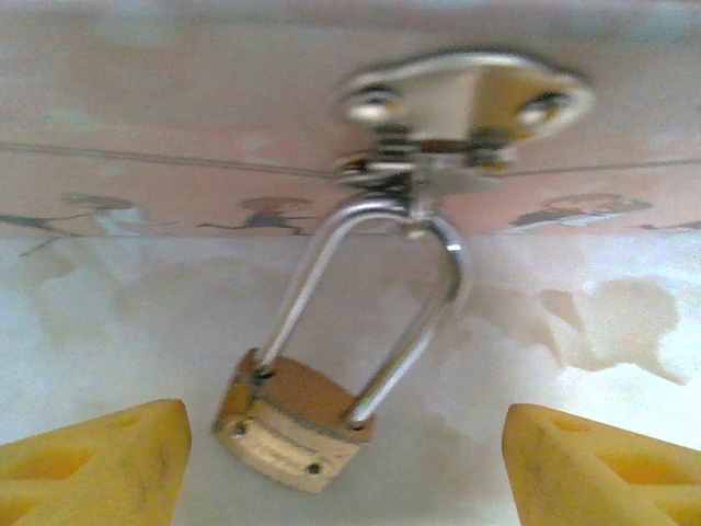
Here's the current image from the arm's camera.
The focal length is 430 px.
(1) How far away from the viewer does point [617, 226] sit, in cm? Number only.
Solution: 10.6
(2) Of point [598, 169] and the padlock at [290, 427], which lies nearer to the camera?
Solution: point [598, 169]
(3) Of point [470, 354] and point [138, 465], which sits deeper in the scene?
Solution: point [470, 354]
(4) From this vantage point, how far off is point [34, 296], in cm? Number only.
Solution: 10.5
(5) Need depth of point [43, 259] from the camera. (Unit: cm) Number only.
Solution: 10.7
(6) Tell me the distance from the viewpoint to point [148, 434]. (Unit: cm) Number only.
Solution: 7.7
